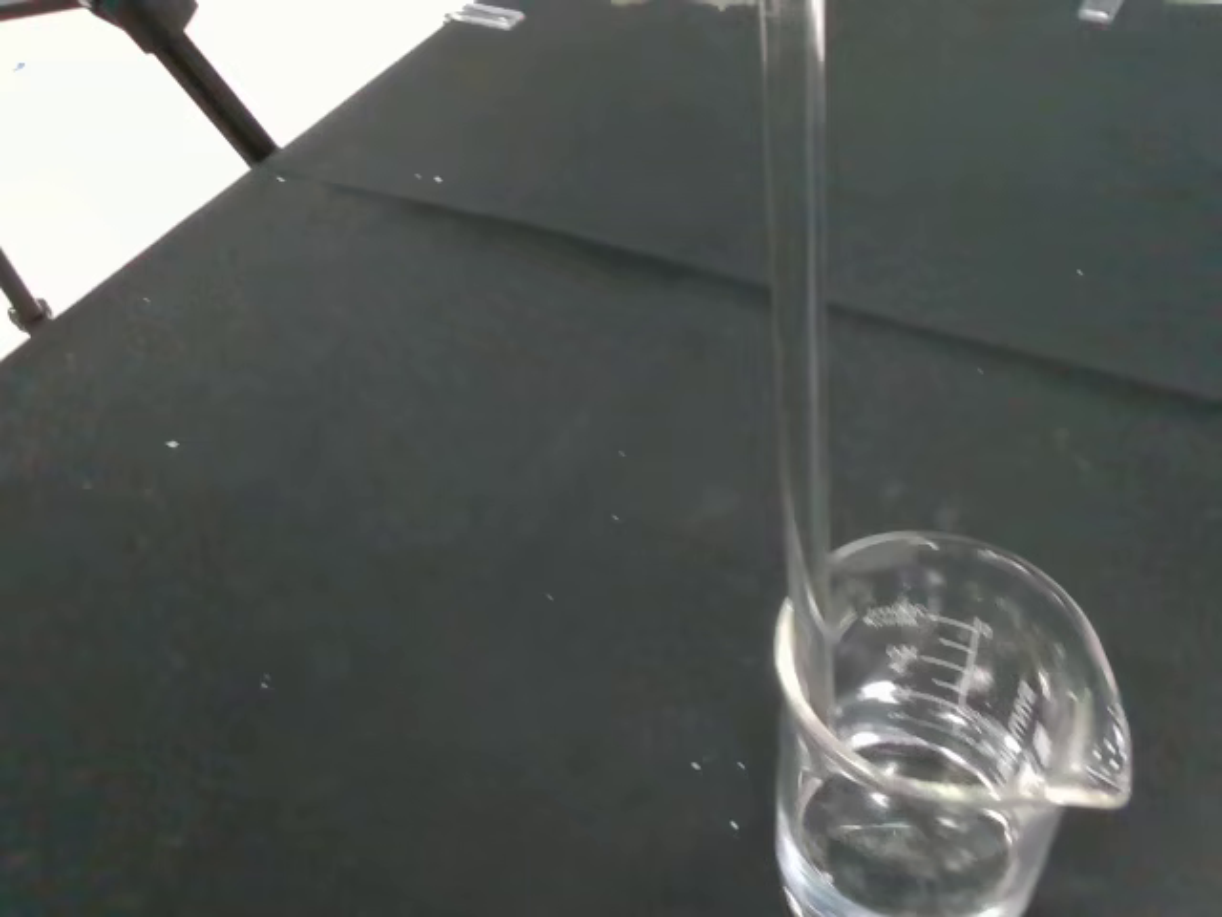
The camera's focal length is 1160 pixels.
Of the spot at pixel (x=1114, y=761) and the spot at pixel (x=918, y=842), the spot at pixel (x=918, y=842) is lower.
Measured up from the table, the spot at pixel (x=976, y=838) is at 4.2 centimeters.
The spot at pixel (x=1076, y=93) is 0.0 centimeters above the table.
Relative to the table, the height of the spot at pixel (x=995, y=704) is 5.4 centimeters.
